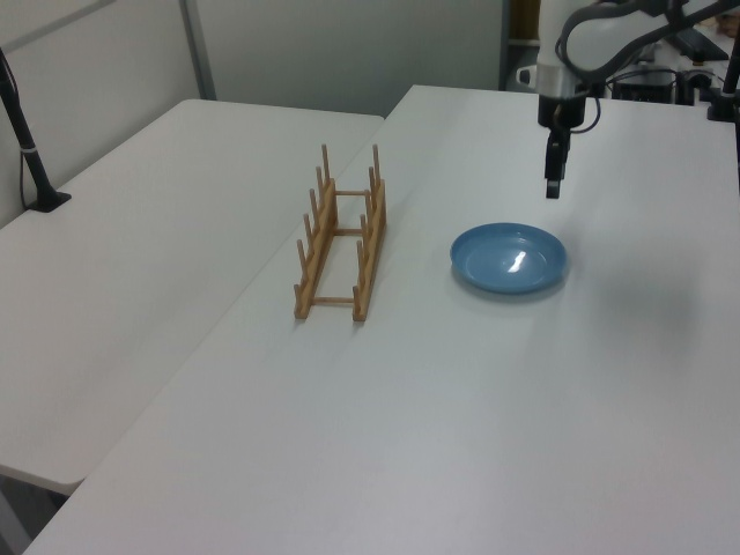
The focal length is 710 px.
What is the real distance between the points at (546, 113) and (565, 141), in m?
0.061
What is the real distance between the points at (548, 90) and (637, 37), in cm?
20.0
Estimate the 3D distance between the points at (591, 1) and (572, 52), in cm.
12.3
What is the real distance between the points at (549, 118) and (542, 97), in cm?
4.1
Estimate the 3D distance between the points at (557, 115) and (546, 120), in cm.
2.3
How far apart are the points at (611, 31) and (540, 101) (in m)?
0.218
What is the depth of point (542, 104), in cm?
114.9
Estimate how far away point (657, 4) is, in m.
0.906
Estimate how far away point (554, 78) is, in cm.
110.4
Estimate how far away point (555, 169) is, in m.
1.263
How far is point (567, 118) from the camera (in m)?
1.136
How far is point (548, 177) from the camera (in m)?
1.159
